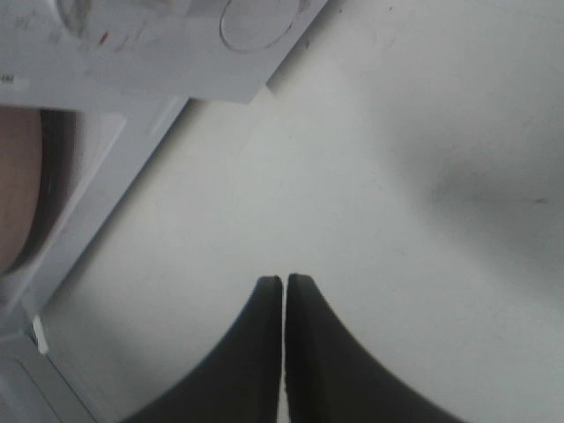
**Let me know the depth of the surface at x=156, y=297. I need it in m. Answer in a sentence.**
In this image, the depth of the surface at x=156, y=297 is roughly 0.303 metres.

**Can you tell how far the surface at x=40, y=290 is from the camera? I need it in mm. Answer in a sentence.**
Measured from the camera, the surface at x=40, y=290 is 353 millimetres away.

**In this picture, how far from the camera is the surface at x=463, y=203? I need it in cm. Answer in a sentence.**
The surface at x=463, y=203 appears at a camera distance of 17.2 centimetres.

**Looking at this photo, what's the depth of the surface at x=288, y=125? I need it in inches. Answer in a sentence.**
Looking through the camera, the surface at x=288, y=125 is about 8.8 inches away.

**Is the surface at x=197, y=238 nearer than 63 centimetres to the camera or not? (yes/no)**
yes

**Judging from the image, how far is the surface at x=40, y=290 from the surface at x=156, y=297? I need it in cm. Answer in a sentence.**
The direct distance between the surface at x=40, y=290 and the surface at x=156, y=297 works out to 11.7 centimetres.

